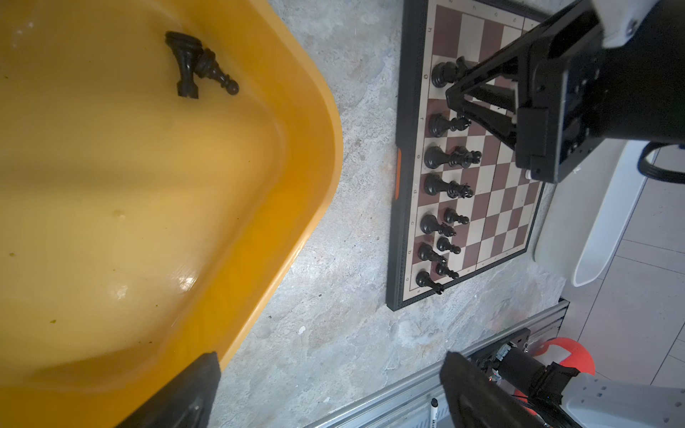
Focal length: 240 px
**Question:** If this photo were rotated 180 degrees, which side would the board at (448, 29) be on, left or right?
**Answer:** left

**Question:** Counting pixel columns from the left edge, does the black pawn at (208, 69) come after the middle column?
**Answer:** no

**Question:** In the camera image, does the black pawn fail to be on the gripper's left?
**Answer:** no

